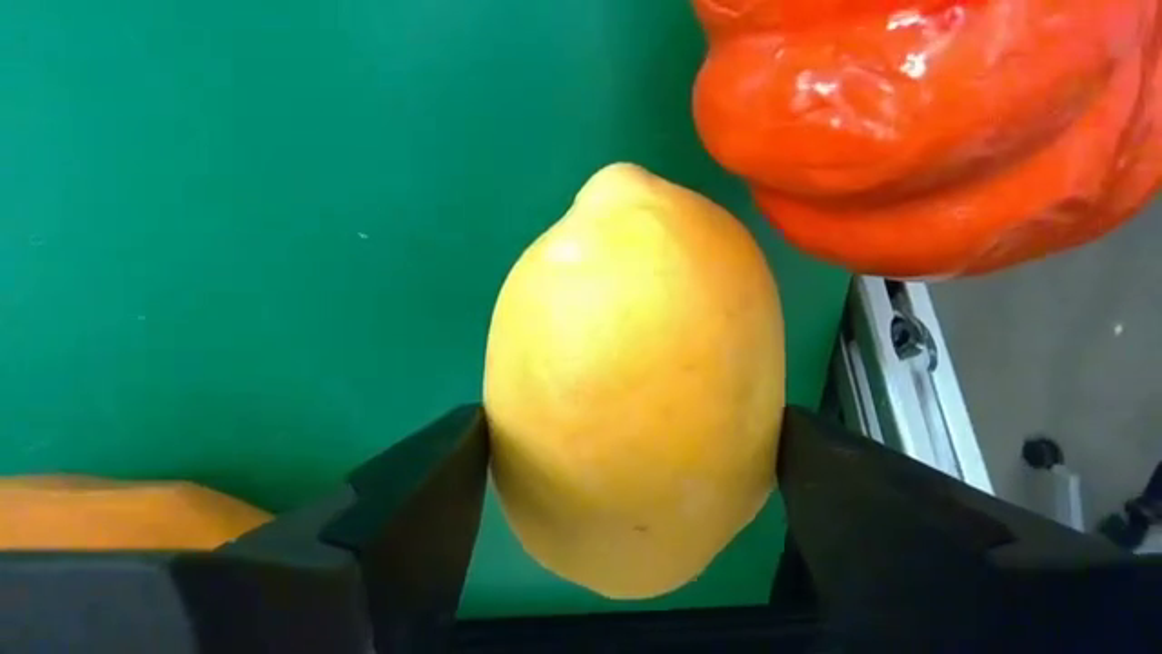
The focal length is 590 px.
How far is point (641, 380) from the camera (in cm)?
8.6
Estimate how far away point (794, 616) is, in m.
0.17
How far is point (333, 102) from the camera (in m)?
0.11
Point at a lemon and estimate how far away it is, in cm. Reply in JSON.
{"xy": [634, 378], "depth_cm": 8.6}
